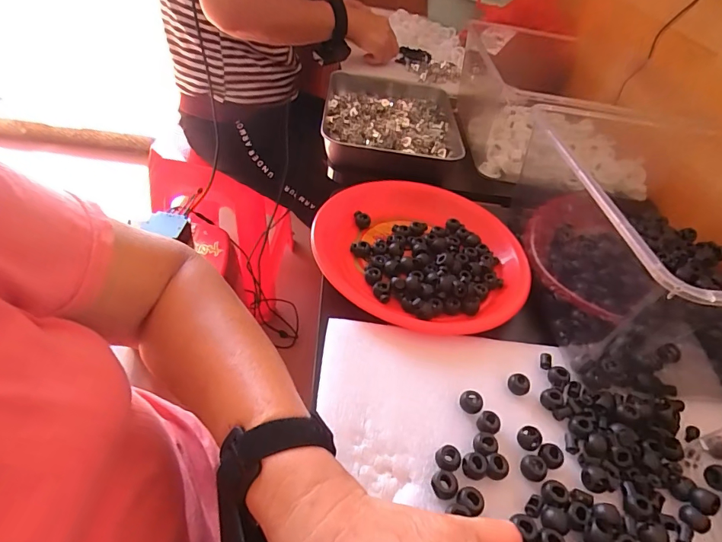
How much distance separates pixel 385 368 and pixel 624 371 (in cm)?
20.9

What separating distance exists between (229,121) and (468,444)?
2.642 ft

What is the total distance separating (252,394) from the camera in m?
0.273

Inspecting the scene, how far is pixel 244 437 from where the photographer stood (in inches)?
10.09

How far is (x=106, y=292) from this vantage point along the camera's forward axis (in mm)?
285

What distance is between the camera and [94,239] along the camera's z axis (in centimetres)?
27.6

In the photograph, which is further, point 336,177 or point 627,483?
point 336,177

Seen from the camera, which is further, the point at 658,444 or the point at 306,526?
the point at 658,444

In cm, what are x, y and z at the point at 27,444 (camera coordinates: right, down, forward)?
(-16.0, 8.3, 20.5)

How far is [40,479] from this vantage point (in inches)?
8.16

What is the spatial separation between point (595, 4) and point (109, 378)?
105.5 centimetres

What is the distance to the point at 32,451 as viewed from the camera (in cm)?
20.6

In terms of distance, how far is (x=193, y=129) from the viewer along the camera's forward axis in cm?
93.0

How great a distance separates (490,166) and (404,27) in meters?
0.590

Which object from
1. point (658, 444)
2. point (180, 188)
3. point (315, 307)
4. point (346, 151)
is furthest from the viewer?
point (315, 307)

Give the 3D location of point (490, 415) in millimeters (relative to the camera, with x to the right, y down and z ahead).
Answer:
(100, 112, 328)

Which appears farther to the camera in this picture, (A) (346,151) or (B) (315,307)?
(B) (315,307)

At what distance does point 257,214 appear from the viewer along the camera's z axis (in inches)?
42.18

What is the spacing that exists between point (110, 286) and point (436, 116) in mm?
580

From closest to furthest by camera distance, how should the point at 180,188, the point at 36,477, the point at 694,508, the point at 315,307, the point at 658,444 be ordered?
the point at 36,477 → the point at 694,508 → the point at 658,444 → the point at 180,188 → the point at 315,307

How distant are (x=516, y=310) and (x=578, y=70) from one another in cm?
74.3

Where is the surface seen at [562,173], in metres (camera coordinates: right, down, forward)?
(0.281, -0.137, 0.593)

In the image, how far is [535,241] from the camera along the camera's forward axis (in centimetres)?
48.6
